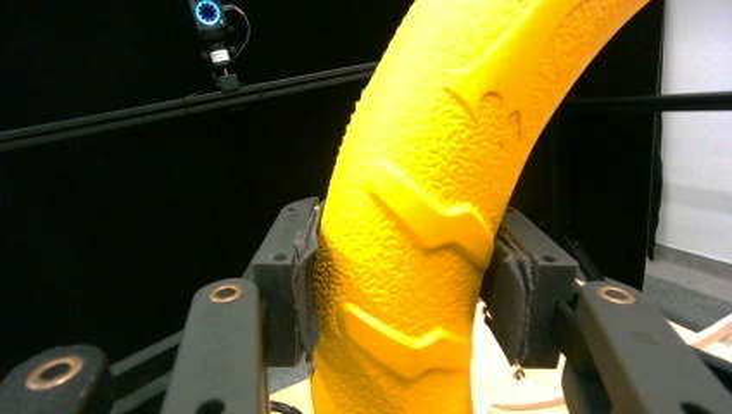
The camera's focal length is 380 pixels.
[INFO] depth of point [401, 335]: 7.8 cm
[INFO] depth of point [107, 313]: 104.0 cm
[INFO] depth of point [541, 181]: 132.7 cm
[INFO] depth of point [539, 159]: 130.6 cm
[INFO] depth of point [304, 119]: 110.4 cm
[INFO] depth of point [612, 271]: 130.6 cm
